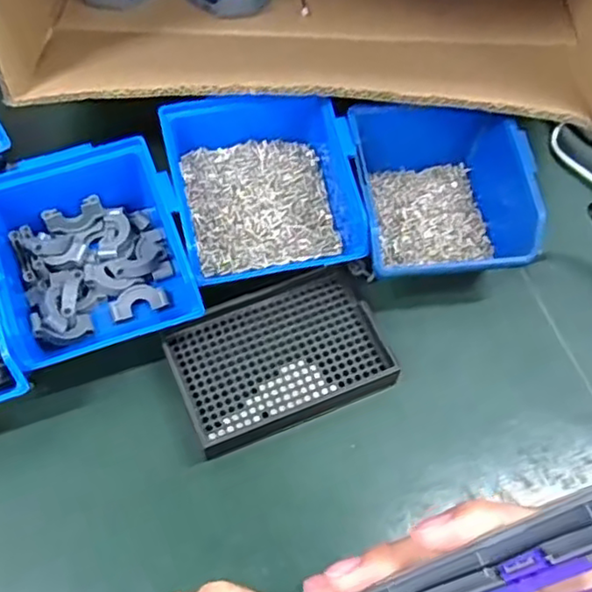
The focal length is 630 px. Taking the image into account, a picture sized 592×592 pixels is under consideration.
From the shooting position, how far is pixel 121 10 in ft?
1.798

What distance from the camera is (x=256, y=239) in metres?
0.454

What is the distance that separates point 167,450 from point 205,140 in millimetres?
224

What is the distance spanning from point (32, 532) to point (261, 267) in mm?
225

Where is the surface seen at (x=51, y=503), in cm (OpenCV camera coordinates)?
(-15.4, 13.1, 37.0)

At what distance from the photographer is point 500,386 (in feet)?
1.376

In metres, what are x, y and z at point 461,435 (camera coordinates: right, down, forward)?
(0.104, 0.091, 0.396)

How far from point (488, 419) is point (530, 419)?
0.095ft

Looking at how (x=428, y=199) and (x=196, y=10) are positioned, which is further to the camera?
(x=196, y=10)

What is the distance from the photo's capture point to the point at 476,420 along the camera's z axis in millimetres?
405

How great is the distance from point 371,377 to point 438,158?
0.197 meters

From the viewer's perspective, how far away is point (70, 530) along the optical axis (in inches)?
14.32

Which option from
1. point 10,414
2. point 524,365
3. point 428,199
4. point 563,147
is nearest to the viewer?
point 10,414

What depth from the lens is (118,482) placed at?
0.376 meters

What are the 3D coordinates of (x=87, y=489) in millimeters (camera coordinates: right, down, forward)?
(-132, 123, 374)

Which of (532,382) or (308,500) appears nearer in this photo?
(308,500)

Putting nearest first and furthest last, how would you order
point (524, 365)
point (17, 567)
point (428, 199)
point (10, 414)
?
point (17, 567)
point (10, 414)
point (524, 365)
point (428, 199)

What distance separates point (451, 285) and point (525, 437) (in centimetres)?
11.7

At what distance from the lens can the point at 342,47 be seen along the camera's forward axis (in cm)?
52.5

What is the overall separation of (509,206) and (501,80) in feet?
0.331

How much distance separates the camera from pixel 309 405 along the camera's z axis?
39.5 centimetres

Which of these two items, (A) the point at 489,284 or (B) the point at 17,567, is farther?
(A) the point at 489,284

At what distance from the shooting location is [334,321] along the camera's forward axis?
0.427 meters
